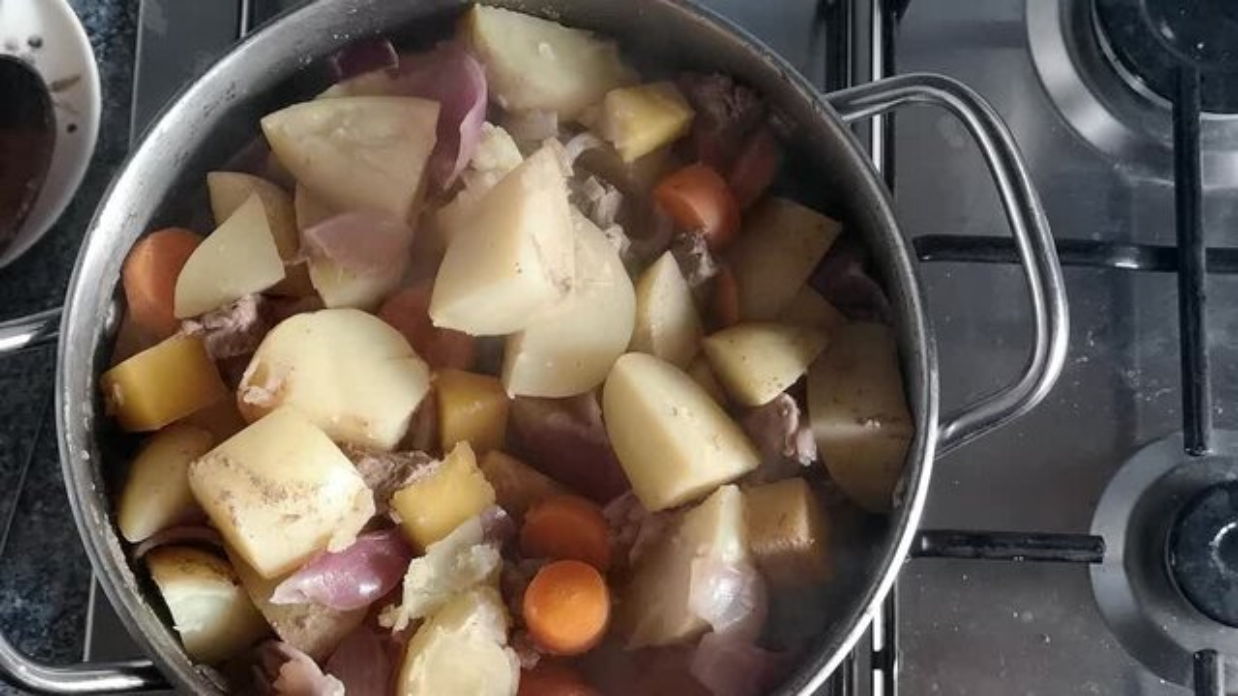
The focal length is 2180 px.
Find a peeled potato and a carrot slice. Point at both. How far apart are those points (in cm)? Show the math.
Peeled potato: at (337, 376), depth ~ 64.5 cm
Carrot slice: at (155, 279), depth ~ 66.2 cm
Offset across the image ~ 6.4 cm
Depth offset = 66.2 - 64.5 = 1.7 cm
Total distance = sqrt(offset across the image**2 + depth offset**2) = sqrt(6.4**2 + 1.7**2) = 6.6 cm
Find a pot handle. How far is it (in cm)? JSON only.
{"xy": [1022, 236], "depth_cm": 63.7}
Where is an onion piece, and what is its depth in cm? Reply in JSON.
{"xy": [453, 101], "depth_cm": 66.7}
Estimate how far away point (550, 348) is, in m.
0.653
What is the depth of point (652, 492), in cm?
64.5
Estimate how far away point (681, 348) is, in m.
0.672
